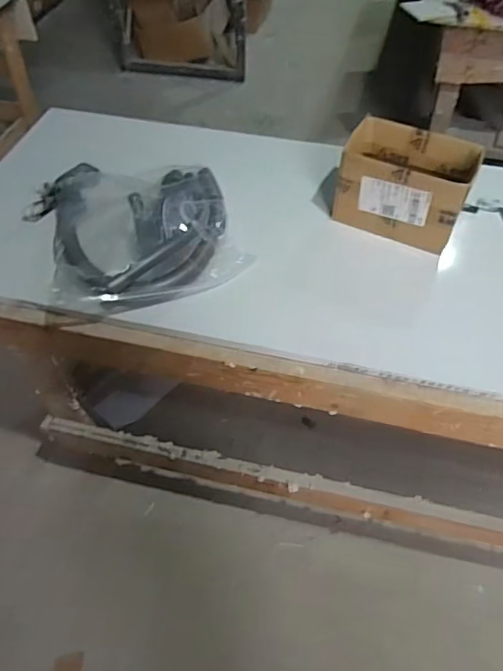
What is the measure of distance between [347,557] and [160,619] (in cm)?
52.7

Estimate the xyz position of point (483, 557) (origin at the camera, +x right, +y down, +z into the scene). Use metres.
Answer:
(0.605, 0.578, 1.328)

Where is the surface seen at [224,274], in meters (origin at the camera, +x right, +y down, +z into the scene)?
(-0.049, -0.112, 0.935)

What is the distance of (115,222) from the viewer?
3.275ft

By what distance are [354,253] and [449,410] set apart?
350 millimetres

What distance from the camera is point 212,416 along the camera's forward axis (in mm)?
1629

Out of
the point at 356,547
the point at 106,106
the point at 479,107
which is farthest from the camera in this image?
the point at 106,106

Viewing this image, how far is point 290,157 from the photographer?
1.190 m

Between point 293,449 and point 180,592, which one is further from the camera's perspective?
point 293,449

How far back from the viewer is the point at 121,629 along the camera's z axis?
1.366 meters

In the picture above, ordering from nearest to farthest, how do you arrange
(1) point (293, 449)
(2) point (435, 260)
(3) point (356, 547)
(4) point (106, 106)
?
(2) point (435, 260) → (3) point (356, 547) → (1) point (293, 449) → (4) point (106, 106)

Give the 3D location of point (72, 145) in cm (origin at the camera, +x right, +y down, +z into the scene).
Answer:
(-40.0, -42.5, 113.6)

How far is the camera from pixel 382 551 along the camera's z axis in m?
1.341

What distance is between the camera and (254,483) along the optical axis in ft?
3.897

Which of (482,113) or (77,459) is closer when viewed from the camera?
(77,459)

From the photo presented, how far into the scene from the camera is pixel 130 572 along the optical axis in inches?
55.99

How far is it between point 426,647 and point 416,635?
0.099 ft

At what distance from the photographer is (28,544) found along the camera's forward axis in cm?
147.5

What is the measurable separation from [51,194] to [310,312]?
0.566 m

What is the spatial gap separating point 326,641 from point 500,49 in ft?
6.482

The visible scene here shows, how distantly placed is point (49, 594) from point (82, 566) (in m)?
0.111

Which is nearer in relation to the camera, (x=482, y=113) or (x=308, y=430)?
(x=308, y=430)

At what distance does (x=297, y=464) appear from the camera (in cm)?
160.8
